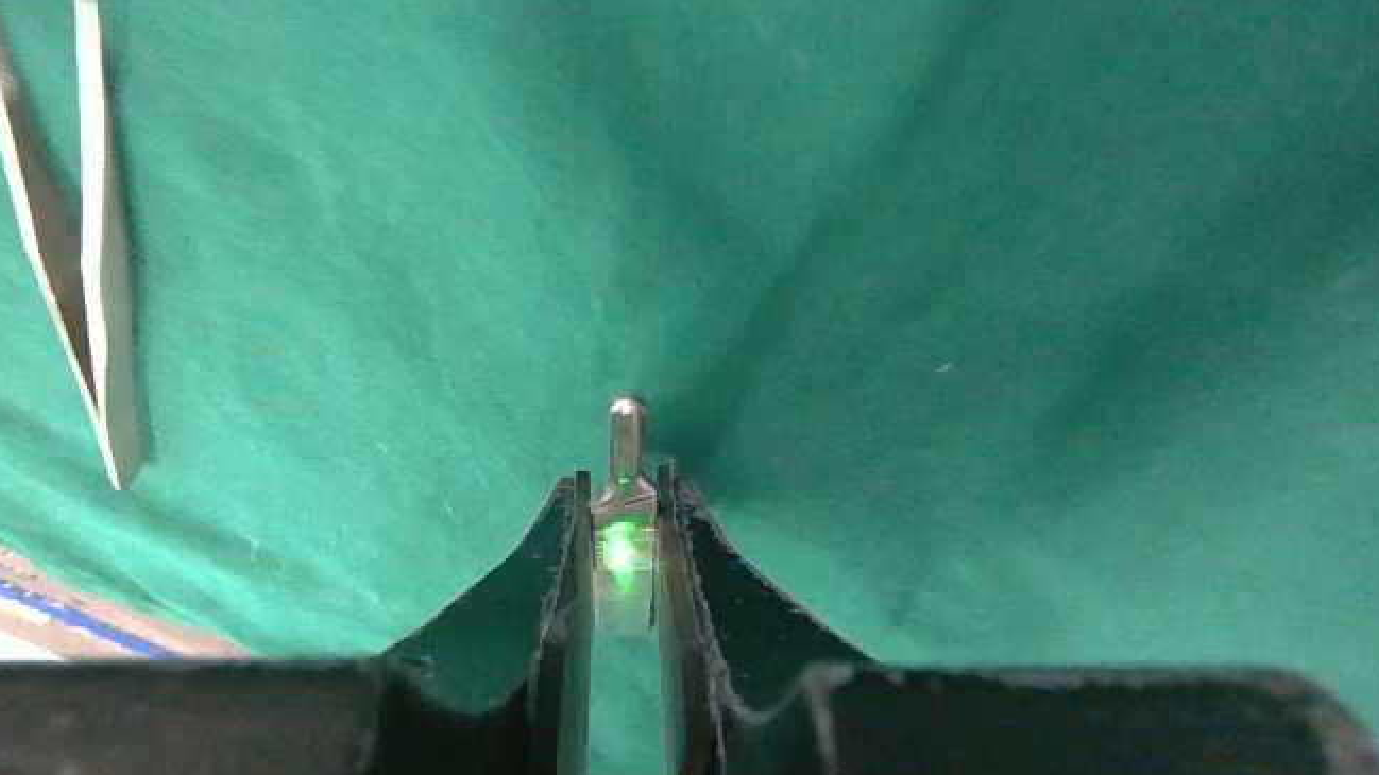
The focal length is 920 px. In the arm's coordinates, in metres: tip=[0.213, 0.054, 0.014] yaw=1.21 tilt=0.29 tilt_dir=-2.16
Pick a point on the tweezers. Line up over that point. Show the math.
Tweezers: pixel (75, 255)
Where the gripper would land: (641, 457)
Error right in the picture ≈ -0.100 m
Error up in the picture ≈ 0.023 m
Picture right, in the arm's axes = (cos(yaw), sin(yaw)) = (cos(1.21), sin(1.21)) = (0.353, 0.936)
Picture up, in the arm's axes = (-sin(yaw), cos(yaw)) = (-0.936, 0.353)
Move = error right · picture right + error up · picture up = -0.100 · (0.353, 0.936) + 0.023 · (-0.936, 0.353) = (-0.057, -0.085) m
New position = tip + move = (0.213, 0.054) + (-0.057, -0.085) = (0.156, -0.031) m
Length of the move = √((-0.057)² + (-0.085)²) = 0.102 m
Lined up before moving (within 0.02 m)? 0.102 ≥ 0.02, so no
